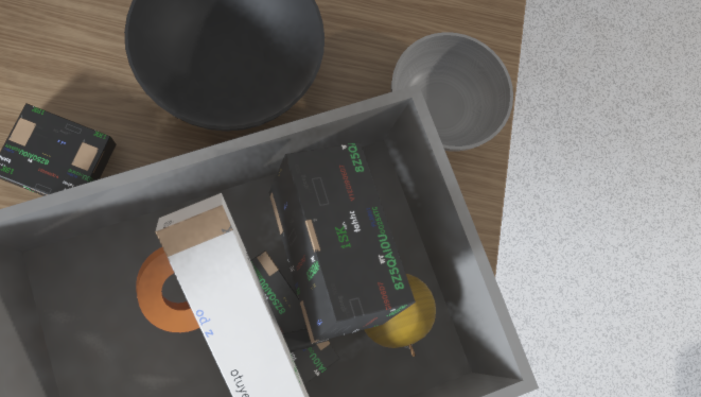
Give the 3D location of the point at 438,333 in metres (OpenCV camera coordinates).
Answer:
(0.084, 0.129, 0.612)

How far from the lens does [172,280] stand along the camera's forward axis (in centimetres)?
58.4

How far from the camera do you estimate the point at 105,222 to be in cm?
57.0

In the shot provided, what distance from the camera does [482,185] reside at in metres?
0.65

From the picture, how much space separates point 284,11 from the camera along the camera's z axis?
631 mm

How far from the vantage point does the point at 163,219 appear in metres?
0.44

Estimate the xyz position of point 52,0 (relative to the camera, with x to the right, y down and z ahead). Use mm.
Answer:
(-302, -201, 628)

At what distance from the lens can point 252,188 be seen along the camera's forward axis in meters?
0.61

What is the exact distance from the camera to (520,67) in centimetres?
159.8

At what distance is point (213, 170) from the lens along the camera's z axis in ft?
1.74

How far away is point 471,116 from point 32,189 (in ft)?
1.42

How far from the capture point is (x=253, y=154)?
1.734 ft

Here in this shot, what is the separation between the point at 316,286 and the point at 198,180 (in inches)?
6.18

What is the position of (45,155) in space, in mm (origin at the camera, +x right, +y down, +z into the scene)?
(-280, -39, 567)
